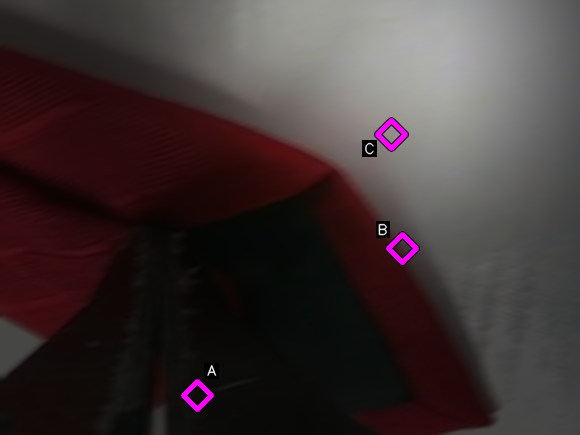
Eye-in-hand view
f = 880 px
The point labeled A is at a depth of 3 inches.
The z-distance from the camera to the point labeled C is 5 inches.
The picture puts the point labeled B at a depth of 5 inches.
